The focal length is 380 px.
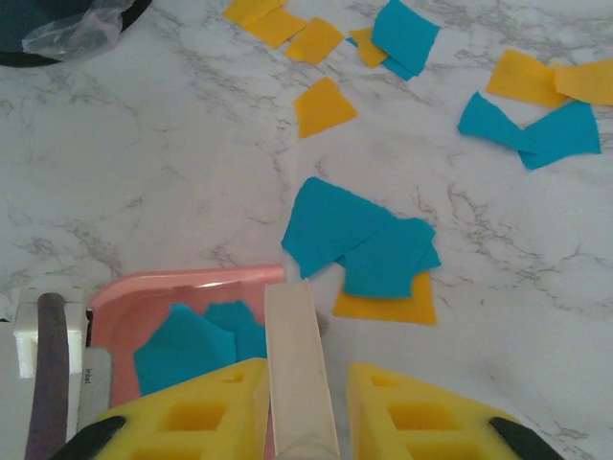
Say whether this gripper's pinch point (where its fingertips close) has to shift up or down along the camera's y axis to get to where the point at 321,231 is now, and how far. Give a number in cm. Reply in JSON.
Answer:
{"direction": "up", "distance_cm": 3.7}

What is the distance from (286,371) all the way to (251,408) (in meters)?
0.016

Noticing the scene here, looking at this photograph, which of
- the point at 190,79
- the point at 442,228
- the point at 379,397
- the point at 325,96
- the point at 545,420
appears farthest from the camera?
the point at 190,79

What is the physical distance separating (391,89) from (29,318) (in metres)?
0.297

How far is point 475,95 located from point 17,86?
0.429 m

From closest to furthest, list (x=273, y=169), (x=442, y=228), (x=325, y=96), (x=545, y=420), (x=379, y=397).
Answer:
(x=379, y=397) < (x=545, y=420) < (x=442, y=228) < (x=273, y=169) < (x=325, y=96)

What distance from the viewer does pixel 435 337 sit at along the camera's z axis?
9.50 inches

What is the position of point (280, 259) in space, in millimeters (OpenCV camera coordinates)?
(-19, 19, 272)

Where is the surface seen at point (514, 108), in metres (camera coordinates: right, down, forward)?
(0.168, -0.100, 0.301)

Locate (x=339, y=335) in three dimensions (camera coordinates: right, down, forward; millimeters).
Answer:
(22, 68, 248)

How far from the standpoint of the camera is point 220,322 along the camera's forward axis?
257 millimetres

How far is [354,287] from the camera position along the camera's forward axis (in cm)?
25.9

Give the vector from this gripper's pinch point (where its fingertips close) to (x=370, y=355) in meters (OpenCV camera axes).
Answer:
(0.040, 0.042, 0.148)

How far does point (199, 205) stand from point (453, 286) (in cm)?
19.6

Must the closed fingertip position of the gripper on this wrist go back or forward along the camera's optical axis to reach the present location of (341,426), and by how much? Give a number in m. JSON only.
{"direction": "forward", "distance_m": 0.134}

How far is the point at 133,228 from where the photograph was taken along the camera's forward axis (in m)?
0.294

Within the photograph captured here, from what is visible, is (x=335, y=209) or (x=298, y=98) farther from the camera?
(x=298, y=98)

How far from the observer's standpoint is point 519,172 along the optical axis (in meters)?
0.279

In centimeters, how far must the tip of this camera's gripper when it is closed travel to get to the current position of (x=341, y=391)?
15.7

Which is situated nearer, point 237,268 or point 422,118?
point 237,268

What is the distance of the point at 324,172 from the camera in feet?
0.972

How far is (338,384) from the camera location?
236 mm

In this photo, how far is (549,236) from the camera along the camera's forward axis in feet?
0.849

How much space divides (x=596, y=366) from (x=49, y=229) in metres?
0.399

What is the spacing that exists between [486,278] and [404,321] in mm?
63

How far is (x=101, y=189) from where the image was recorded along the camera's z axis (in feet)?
1.022

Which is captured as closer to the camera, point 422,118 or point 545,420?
point 545,420
